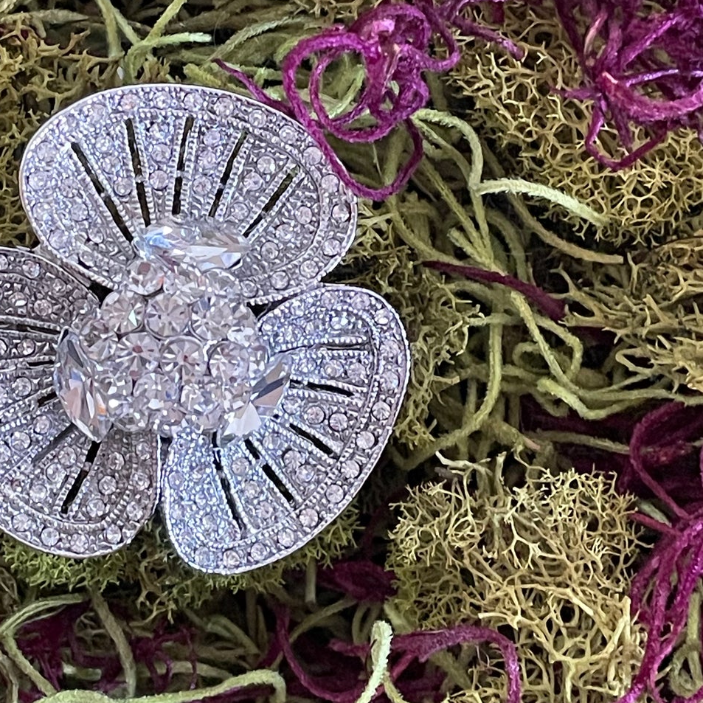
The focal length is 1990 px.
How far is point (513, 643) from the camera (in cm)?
20.1
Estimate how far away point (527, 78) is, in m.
0.205
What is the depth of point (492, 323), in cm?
20.9
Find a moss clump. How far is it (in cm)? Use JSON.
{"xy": [554, 628], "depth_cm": 20.1}
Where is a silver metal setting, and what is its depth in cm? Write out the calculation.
Position in the image: (94, 256)
Edge pixels: (63, 550), (268, 107)
Span in the image = √((268 - 63)² + (550 - 107)²) = 488 px
Real span ≈ 5.0 cm
Distance from the camera = focal length · real span / span in the image = 1990 · 5.0 / 488 = 20.4 cm
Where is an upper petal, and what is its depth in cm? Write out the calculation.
Position in the image: (187, 181)
Edge pixels: (23, 158), (355, 209)
Span in the image = √((355 - 23)² + (209 - 158)²) = 336 px
Real span ≈ 3.5 cm
Distance from the camera = focal length · real span / span in the image = 1990 · 3.5 / 336 = 20.7 cm
